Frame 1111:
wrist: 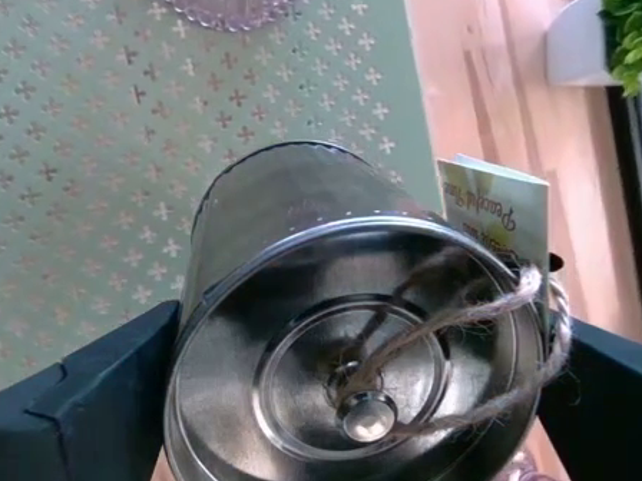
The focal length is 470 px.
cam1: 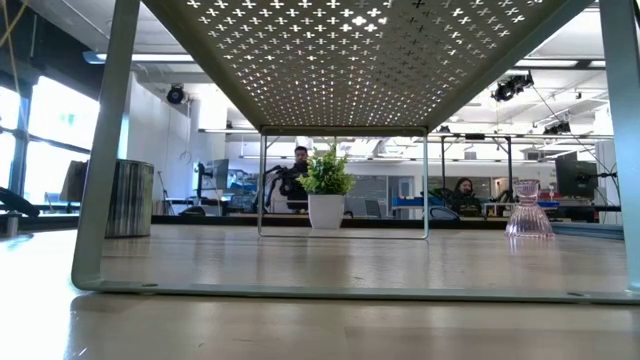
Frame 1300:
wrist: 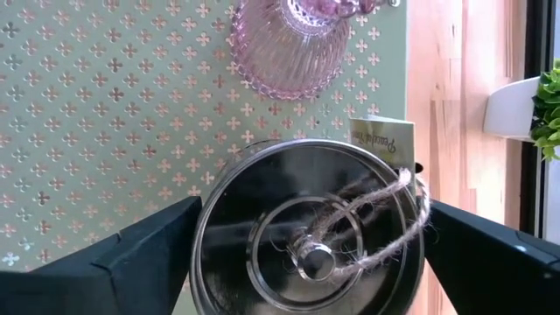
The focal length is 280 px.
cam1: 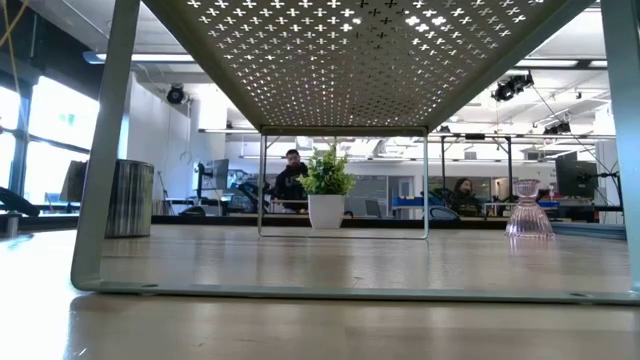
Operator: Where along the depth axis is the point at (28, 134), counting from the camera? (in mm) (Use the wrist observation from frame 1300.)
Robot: 147 millimetres
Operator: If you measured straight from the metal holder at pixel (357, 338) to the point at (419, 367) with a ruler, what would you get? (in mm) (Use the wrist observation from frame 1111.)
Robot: 14 millimetres
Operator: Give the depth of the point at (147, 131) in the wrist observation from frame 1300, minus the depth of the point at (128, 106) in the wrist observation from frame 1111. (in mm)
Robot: -27 millimetres
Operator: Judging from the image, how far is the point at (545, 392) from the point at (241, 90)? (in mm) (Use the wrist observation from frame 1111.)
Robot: 161 millimetres
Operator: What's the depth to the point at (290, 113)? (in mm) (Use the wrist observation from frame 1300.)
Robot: 172 millimetres
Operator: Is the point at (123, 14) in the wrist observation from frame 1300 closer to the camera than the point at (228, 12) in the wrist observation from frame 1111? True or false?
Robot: true
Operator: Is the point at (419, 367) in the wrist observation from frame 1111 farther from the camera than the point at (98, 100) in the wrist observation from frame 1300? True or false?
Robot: false
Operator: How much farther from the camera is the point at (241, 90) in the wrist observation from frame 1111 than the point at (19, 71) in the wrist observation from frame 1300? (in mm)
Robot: 52 millimetres
